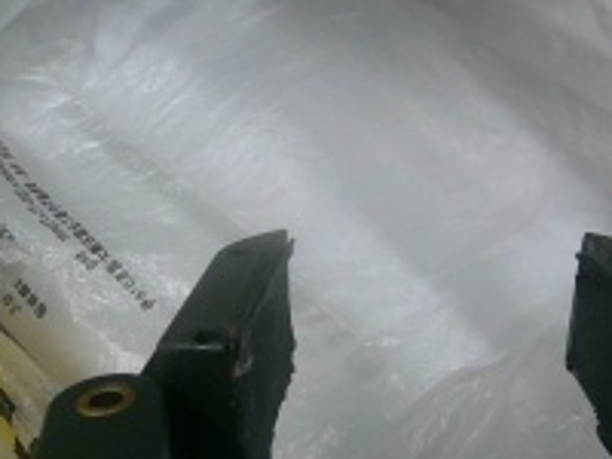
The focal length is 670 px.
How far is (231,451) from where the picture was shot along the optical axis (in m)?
0.075

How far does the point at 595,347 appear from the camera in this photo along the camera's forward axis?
9.1 cm

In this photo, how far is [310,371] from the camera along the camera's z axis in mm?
164

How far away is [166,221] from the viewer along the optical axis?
0.191m

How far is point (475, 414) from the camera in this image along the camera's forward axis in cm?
15.2

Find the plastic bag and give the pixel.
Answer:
(179, 87)

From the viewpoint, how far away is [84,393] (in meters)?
0.072

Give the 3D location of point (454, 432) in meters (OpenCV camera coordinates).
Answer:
(0.035, 0.047, 0.151)

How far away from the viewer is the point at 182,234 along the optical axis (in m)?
0.189

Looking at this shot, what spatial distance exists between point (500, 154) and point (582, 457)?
9.7 cm

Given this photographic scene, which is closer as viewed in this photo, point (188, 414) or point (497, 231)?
point (188, 414)

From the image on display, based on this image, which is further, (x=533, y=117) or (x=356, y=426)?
(x=533, y=117)

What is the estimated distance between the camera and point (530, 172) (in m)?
0.200

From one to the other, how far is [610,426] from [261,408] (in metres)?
0.047

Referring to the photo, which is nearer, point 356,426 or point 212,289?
point 212,289

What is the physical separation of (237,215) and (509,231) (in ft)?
0.257

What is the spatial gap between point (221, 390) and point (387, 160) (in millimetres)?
140

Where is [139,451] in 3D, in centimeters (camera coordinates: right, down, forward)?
(-1.5, 2.1, 6.3)
